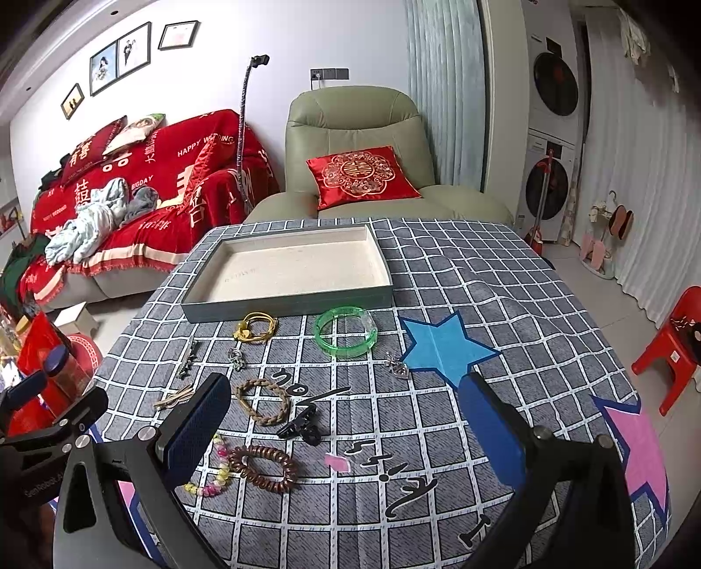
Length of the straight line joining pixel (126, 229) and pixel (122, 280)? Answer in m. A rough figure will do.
Close to 0.27 meters.
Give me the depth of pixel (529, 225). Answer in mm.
It's 1575 millimeters away.
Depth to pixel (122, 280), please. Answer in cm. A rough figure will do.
Roughly 106 centimeters.
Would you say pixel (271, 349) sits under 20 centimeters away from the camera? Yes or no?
No
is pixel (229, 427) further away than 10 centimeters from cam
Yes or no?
Yes
